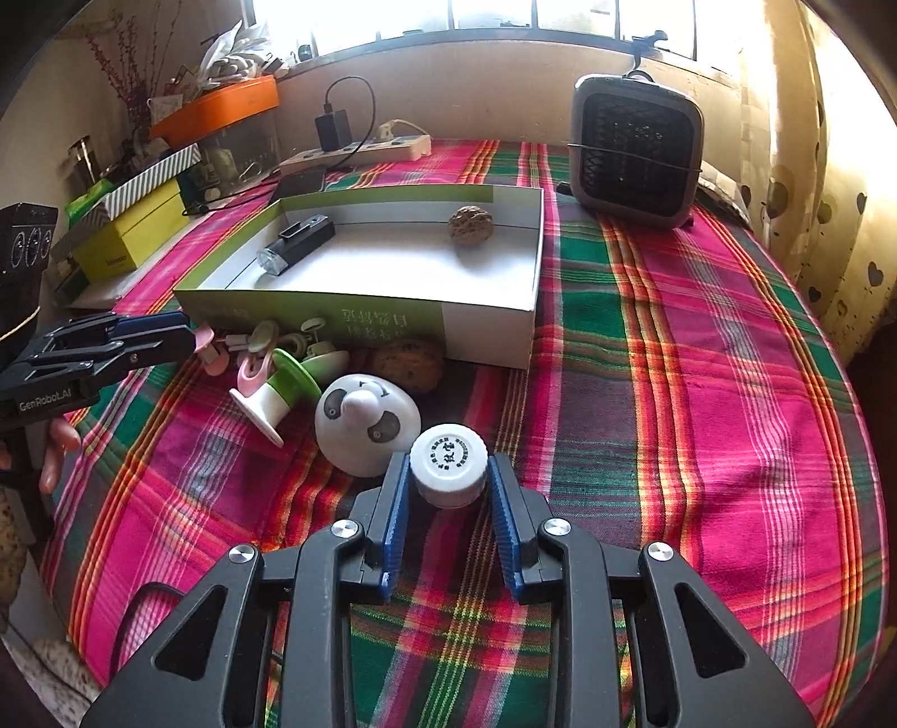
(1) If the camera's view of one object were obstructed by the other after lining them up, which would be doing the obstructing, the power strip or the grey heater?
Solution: the grey heater
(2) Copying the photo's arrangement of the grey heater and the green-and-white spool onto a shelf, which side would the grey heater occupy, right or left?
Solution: right
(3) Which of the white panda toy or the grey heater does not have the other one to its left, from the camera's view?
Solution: the white panda toy
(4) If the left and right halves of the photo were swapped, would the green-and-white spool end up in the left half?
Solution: no
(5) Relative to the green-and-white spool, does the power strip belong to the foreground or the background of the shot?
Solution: the background
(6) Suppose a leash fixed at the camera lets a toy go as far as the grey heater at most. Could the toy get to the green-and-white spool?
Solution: yes
